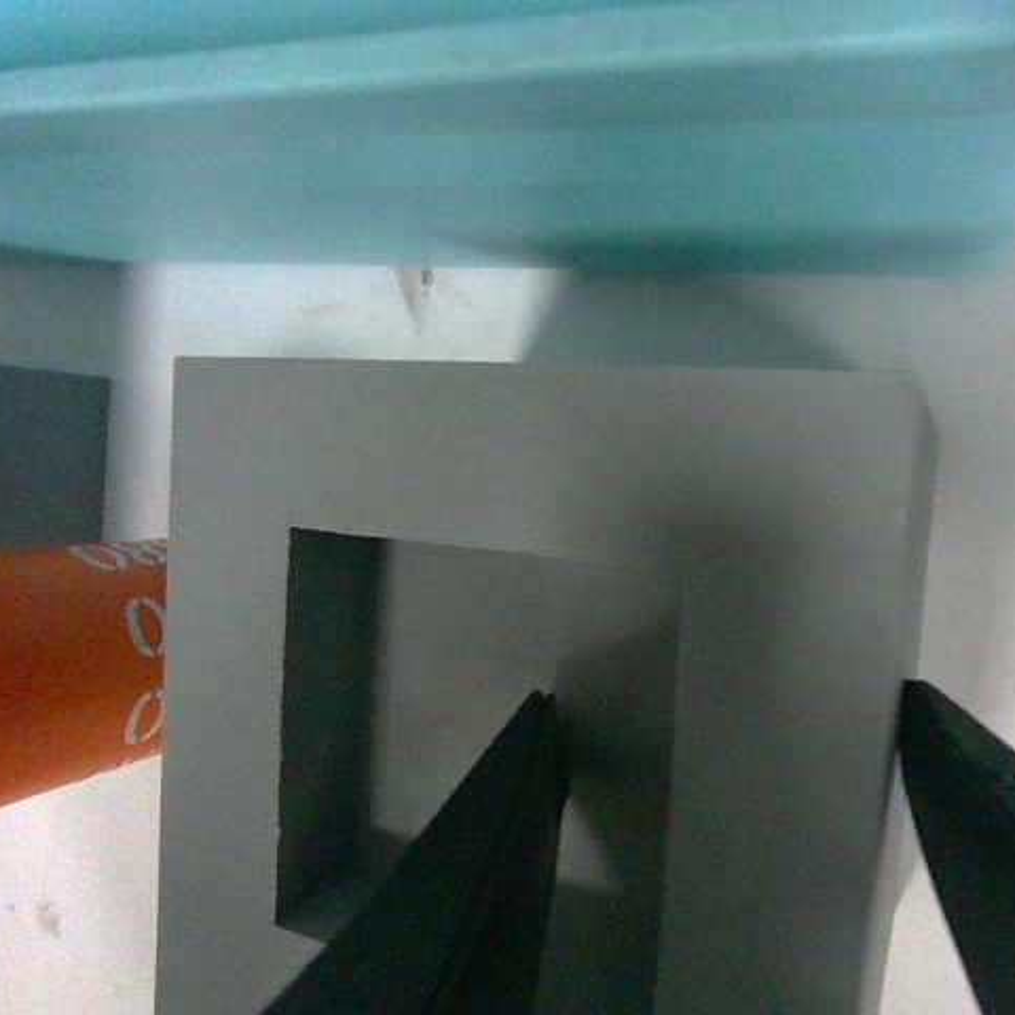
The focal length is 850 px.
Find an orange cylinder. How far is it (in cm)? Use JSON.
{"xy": [53, 629], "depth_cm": 14.4}
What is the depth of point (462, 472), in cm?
9.2
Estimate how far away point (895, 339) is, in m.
0.154
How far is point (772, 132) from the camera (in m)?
0.077
